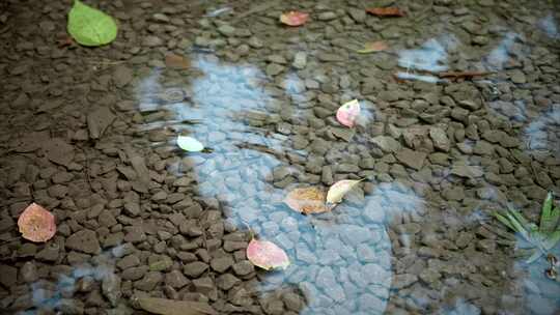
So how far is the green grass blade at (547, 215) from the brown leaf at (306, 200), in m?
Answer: I get 0.312 meters.
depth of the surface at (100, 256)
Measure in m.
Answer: It's 0.993 meters away.
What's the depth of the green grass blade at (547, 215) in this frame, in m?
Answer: Estimated at 1.031 meters.
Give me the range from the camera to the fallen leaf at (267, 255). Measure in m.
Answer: Close to 0.994 meters.
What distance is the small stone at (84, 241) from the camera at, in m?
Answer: Close to 1.004 meters.
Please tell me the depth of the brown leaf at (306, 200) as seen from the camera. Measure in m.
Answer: 1.049 meters from the camera.
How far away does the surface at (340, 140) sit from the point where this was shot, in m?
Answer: The surface at (340, 140) sits about 1.118 meters away.
